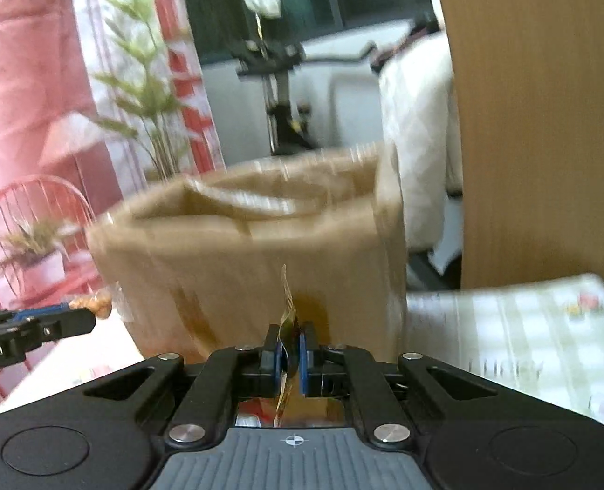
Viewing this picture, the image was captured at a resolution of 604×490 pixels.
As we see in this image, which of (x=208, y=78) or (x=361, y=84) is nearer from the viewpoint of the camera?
(x=361, y=84)

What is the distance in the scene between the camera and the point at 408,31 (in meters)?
0.808

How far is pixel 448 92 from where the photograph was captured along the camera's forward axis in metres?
0.639

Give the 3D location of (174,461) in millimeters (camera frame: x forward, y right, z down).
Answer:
(47, -21, 36)

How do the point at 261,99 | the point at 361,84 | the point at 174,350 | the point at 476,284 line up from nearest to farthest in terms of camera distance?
the point at 174,350 → the point at 476,284 → the point at 361,84 → the point at 261,99

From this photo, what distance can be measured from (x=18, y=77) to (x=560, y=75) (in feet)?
4.043

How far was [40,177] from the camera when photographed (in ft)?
2.565

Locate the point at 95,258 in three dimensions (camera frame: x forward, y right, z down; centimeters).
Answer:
(30.8, -20.9, 1.3)

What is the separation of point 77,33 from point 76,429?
1148 mm

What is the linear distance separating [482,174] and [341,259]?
44.3 cm

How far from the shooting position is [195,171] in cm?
113.8

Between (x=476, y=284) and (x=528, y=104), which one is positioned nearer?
(x=528, y=104)

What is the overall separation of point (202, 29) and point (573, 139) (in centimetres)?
167.0

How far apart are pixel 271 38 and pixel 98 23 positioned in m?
1.009

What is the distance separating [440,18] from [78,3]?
40.34 inches

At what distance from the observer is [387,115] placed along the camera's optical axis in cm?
79.1

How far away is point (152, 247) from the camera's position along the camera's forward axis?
0.867ft

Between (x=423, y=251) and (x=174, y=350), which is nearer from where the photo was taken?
(x=174, y=350)

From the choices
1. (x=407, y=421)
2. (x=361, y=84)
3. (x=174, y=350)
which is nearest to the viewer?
(x=407, y=421)

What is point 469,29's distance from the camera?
42.0 centimetres

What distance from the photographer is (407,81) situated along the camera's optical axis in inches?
27.39

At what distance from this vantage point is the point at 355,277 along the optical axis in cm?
22.6

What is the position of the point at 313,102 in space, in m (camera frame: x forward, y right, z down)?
(1.477, 0.054, -0.644)
